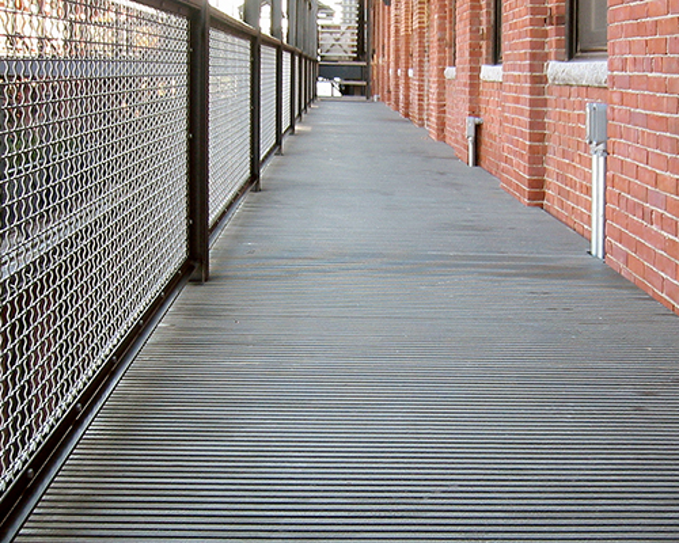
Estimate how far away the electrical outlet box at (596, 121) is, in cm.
450.8
